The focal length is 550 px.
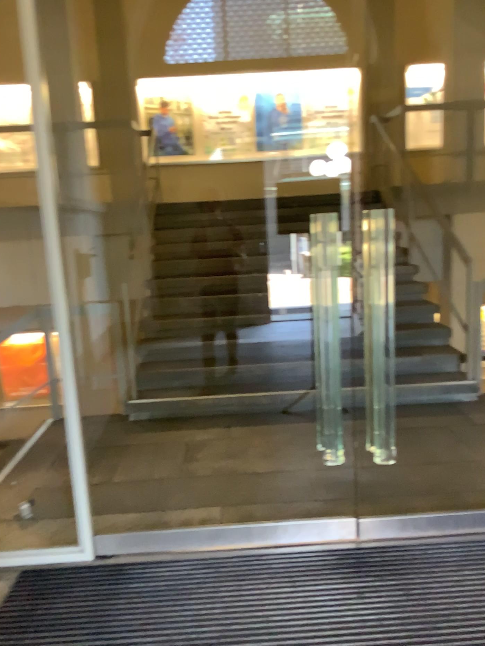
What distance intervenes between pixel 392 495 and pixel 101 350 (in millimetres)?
2545

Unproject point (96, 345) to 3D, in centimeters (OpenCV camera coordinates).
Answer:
(-118, 18, 442)

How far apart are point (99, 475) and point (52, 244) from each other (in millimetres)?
1668

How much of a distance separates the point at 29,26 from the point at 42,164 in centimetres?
53

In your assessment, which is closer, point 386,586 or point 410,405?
point 386,586

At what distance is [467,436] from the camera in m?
3.68

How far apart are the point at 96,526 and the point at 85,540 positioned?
147 mm

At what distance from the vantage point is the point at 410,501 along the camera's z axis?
9.48ft

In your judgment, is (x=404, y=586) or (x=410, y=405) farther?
(x=410, y=405)

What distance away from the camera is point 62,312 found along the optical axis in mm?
2346

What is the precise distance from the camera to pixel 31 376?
4.36m

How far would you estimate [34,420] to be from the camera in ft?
14.0

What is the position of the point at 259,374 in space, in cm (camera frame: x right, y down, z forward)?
(15, 44, 465)

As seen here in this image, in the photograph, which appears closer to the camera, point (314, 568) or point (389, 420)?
point (314, 568)

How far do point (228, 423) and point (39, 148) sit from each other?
8.46 ft

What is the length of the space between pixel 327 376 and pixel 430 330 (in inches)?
103

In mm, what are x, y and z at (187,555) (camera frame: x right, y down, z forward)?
(-255, 1071, 2532)

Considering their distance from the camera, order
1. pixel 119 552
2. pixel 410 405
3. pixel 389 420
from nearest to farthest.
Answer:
pixel 119 552 → pixel 389 420 → pixel 410 405

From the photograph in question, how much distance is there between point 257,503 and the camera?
9.65 ft

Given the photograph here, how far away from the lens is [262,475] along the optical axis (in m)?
3.33

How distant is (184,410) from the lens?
431 cm

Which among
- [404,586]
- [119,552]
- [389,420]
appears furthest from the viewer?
[389,420]

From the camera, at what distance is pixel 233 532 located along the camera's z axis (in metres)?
2.59
